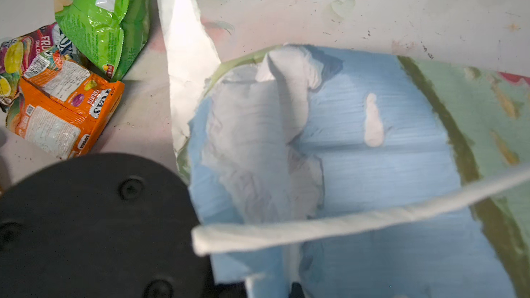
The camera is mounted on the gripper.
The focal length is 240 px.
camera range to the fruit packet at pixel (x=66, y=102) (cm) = 31.5
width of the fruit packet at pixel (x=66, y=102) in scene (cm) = 13.3
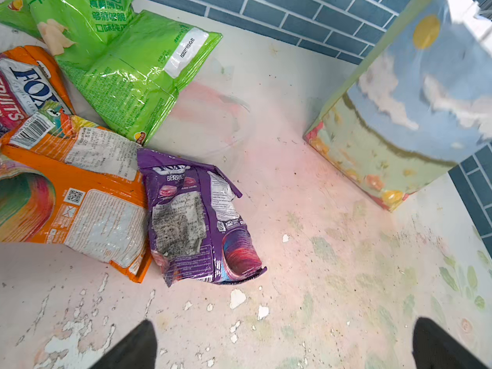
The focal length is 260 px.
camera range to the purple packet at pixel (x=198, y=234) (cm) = 26.0
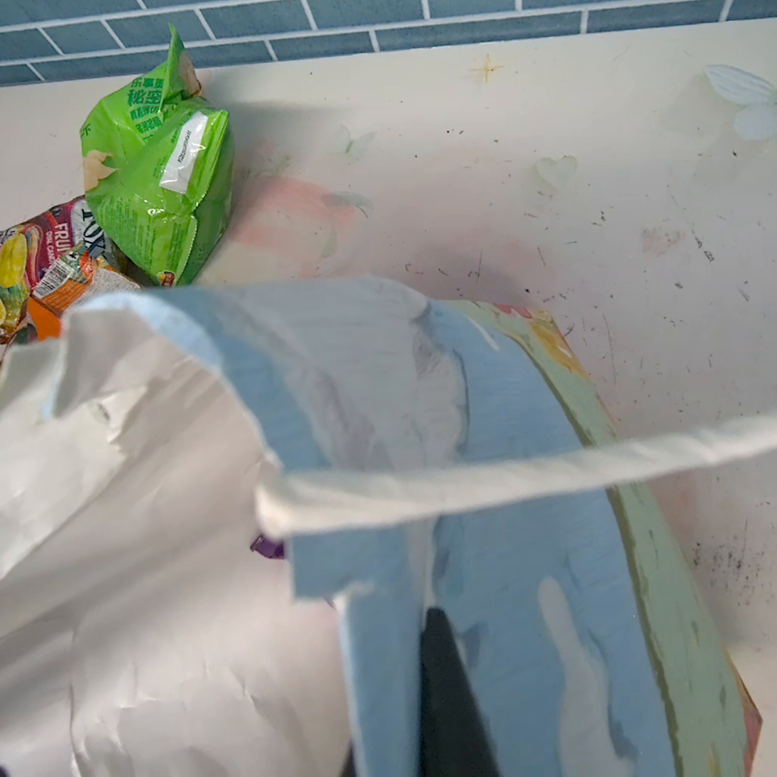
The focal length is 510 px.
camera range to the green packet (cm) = 42.6
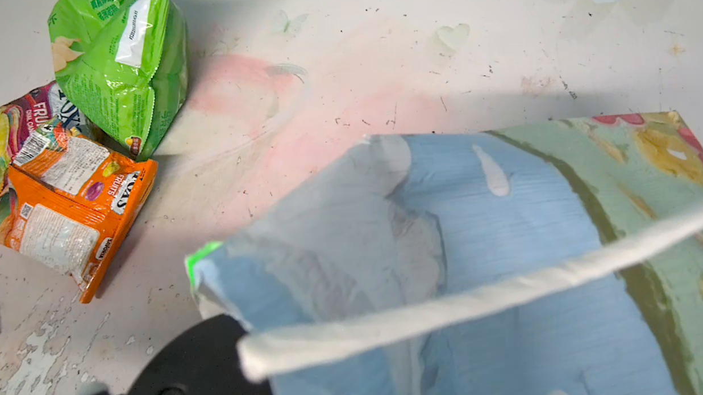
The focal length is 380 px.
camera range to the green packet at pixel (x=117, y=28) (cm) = 35.2
